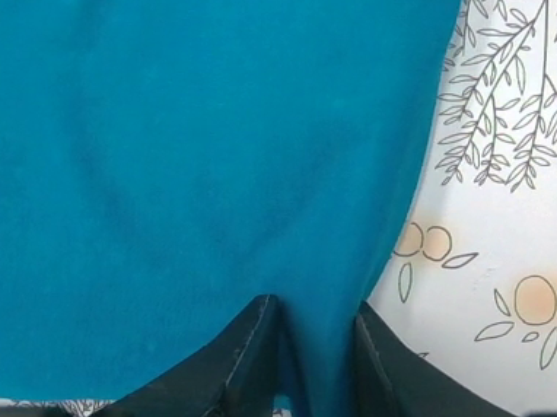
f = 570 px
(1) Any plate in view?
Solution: no
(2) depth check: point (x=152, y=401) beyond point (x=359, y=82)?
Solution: no
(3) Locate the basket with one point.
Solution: I'd need a view that shows the basket, and this one doesn't.
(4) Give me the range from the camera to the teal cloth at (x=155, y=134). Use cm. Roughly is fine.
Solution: I'd say 16 cm.
